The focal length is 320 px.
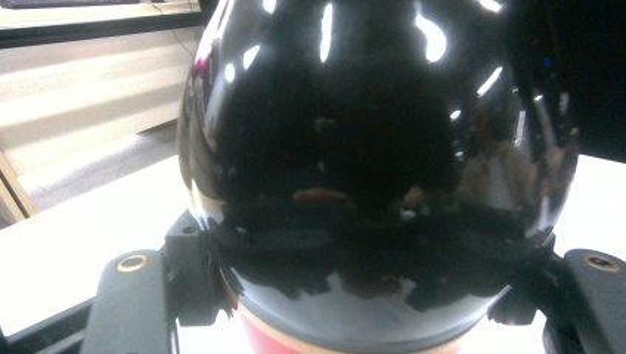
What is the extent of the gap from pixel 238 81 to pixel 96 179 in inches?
69.05

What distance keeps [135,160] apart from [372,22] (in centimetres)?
181.5

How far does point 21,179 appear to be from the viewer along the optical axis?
110.2 cm

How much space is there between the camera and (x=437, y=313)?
66 mm

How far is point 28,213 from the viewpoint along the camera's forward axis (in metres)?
1.15

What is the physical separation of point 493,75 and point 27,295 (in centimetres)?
28.4

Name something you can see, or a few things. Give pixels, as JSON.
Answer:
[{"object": "glossy glass", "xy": [368, 146]}]

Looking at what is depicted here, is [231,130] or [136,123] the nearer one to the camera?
[231,130]

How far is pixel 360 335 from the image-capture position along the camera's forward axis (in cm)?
7.0

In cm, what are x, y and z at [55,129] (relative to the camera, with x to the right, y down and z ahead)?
(-91.0, -17.1, 112.2)

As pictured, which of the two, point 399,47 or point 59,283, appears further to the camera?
point 59,283

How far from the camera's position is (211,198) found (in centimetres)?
6.4

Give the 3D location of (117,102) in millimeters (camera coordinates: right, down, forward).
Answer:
(-772, -295, 1254)

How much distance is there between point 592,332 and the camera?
54 millimetres

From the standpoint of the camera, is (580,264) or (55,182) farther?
(55,182)

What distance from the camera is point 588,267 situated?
0.215 feet

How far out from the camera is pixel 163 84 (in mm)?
1383
